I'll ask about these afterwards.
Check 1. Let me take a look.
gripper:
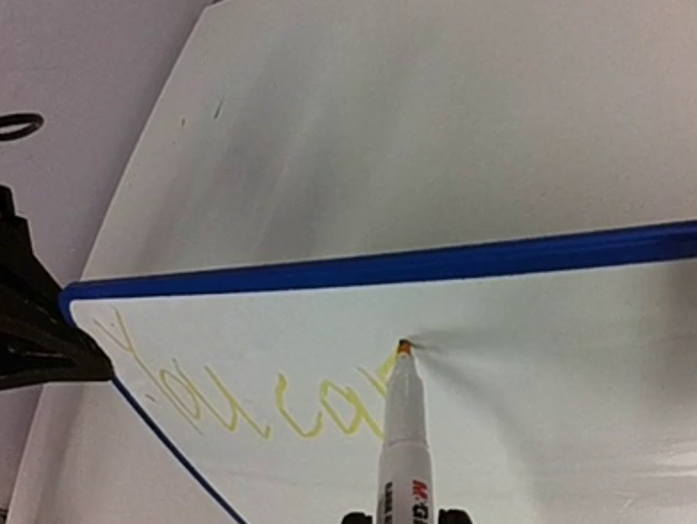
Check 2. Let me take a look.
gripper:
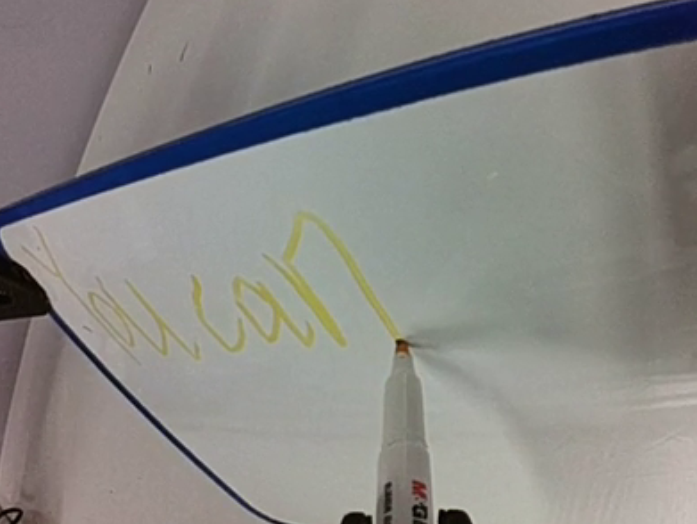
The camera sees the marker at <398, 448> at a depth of 110 millimeters.
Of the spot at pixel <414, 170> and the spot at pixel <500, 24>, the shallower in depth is the spot at pixel <414, 170>.
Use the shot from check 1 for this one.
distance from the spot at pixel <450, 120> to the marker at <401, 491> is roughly 352 millimeters
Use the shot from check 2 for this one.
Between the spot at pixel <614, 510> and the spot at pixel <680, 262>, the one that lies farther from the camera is the spot at pixel <614, 510>.
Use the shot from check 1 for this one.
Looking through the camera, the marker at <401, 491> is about 100 millimeters away.
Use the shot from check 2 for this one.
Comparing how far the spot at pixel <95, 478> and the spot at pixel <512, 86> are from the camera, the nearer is the spot at pixel <512, 86>.
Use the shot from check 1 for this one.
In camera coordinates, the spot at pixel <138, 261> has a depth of 605 millimeters.
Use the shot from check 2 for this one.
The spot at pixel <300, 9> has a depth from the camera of 487 millimeters.
